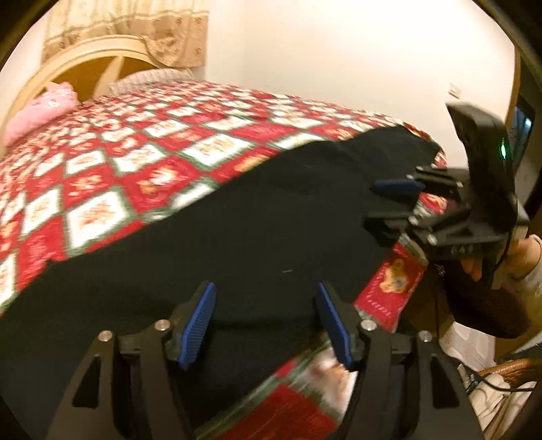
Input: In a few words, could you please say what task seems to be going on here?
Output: Handling or folding black fabric.
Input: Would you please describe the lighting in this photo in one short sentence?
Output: The scene is brightly lit, with the pale walls looking especially bright.
Input: How much further from the camera does the red patterned quilt at (102,189) appear to be than pixel (211,275)?
Output: 73mm
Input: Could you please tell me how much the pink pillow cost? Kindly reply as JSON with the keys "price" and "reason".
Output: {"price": null, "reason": "The price can't be told from the photo."}
